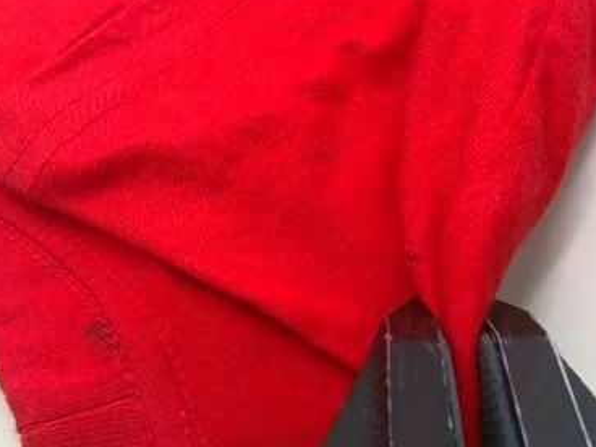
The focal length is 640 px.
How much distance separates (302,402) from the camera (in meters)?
0.10

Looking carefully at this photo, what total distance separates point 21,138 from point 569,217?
0.340 feet

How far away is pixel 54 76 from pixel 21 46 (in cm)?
2.2

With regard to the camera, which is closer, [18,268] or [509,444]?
[509,444]

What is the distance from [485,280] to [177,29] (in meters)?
0.10

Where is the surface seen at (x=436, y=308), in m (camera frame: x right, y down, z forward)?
(0.018, 0.011, 0.080)

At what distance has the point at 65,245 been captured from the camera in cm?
12.2

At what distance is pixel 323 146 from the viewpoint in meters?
0.12

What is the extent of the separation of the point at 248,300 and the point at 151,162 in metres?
0.03

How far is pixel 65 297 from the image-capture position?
0.379 ft

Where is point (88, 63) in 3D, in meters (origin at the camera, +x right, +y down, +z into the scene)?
(-0.044, -0.034, 0.145)

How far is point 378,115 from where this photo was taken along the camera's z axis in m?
0.12

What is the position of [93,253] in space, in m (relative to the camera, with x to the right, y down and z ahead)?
(-0.036, 0.006, 0.118)

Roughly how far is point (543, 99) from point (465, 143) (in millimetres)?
15

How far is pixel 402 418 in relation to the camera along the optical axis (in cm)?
6.3

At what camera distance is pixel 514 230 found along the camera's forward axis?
8.5cm

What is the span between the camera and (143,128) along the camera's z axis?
125 mm

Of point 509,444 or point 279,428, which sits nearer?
point 509,444

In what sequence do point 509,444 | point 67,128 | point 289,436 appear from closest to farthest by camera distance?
point 509,444 → point 289,436 → point 67,128

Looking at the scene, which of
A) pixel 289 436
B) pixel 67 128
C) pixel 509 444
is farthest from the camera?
pixel 67 128

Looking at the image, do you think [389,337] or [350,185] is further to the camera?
[350,185]

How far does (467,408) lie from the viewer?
73 mm
